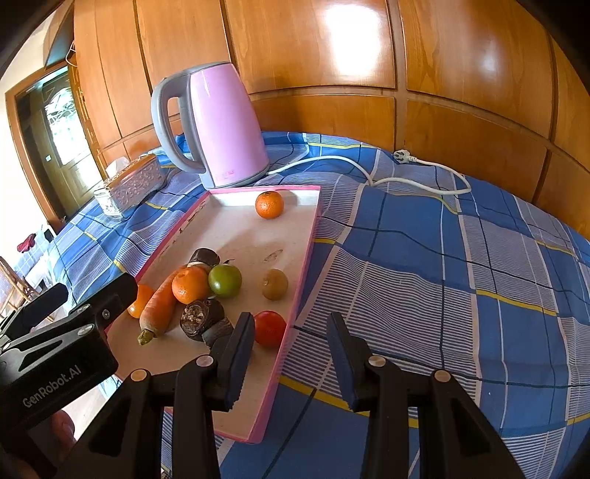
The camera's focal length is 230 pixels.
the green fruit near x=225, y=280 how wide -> 3.2 centimetres.
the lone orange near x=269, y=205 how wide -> 3.9 centimetres.
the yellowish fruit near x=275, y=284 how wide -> 2.4 centimetres.
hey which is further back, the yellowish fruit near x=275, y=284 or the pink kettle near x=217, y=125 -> The pink kettle.
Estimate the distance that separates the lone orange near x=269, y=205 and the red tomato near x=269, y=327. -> 17.1 centimetres.
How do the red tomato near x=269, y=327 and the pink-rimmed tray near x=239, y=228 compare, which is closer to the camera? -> The red tomato.
